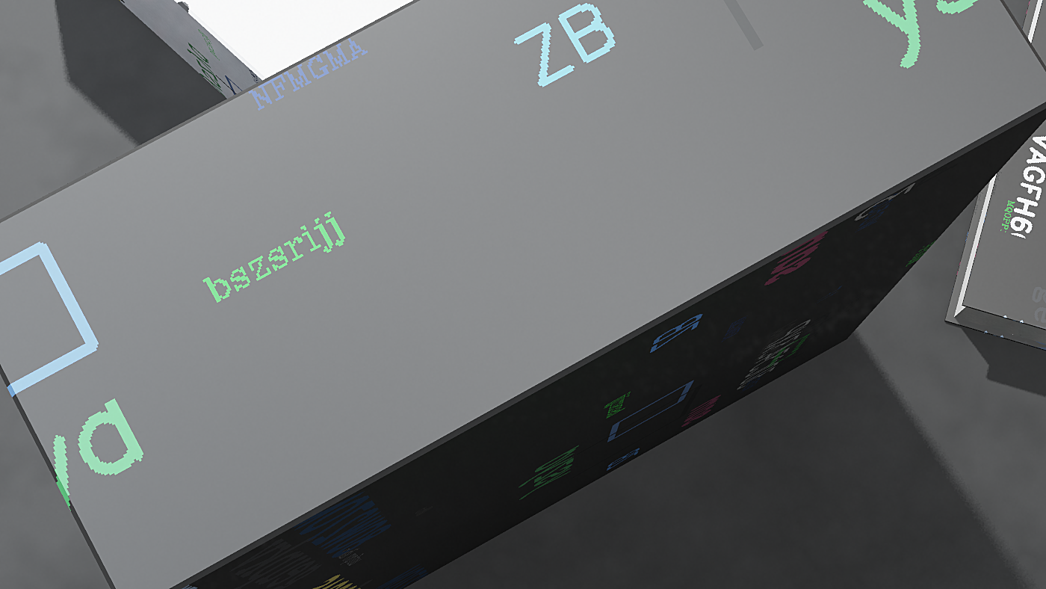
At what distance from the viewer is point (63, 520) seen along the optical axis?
0.505m

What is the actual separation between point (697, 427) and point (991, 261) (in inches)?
3.33

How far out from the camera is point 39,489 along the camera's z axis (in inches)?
19.93

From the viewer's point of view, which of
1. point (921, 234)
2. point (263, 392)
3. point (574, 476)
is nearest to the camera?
point (263, 392)

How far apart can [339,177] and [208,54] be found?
19.4cm

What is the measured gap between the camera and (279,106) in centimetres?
30.4

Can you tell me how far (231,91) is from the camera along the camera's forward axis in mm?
507

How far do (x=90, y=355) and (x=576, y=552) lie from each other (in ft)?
0.746

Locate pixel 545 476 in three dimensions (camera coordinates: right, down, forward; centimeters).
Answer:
(0.5, 3.9, 42.5)

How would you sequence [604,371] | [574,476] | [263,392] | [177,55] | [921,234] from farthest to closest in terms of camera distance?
1. [177,55]
2. [574,476]
3. [921,234]
4. [604,371]
5. [263,392]

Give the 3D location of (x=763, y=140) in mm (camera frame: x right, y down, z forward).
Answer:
(37, -23, 303)

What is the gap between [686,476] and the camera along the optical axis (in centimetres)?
50.7

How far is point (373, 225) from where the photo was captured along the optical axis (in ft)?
0.987

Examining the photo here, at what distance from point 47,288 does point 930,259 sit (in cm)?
28.2

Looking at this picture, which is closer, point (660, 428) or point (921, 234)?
point (921, 234)

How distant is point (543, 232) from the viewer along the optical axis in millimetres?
301

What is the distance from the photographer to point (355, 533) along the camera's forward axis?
0.340 metres

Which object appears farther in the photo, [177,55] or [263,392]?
[177,55]

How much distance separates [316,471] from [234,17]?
187mm

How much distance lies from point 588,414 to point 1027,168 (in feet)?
0.619

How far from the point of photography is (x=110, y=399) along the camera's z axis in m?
0.296

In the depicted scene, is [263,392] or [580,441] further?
[580,441]

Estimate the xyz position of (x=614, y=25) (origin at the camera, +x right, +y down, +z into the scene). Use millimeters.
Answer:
(14, -41, 307)
